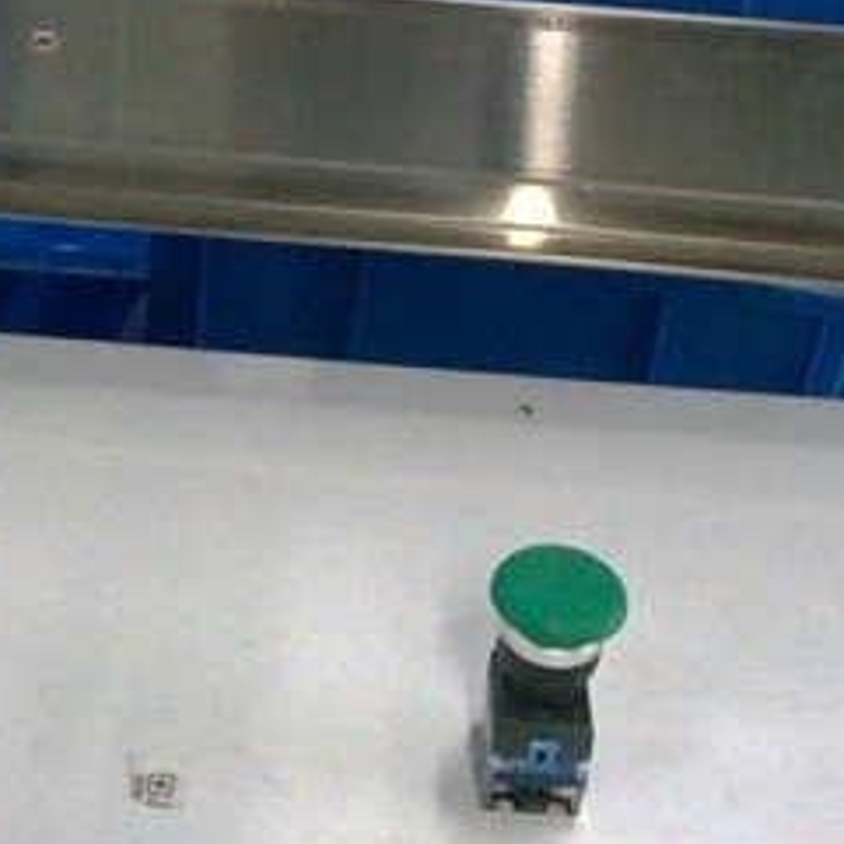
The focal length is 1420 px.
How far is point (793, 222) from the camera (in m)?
0.528
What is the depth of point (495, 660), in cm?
41.4
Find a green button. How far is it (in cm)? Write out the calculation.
Pixel: (562, 593)
Edges: (492, 597), (625, 597)
Size in the image = 625 − 492 = 133 px
Real size ≈ 3.7 cm
Distance from the camera = focal length × real size / size in the image = 1420 × 3.7 / 133 = 39.5 cm
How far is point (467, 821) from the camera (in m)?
0.410
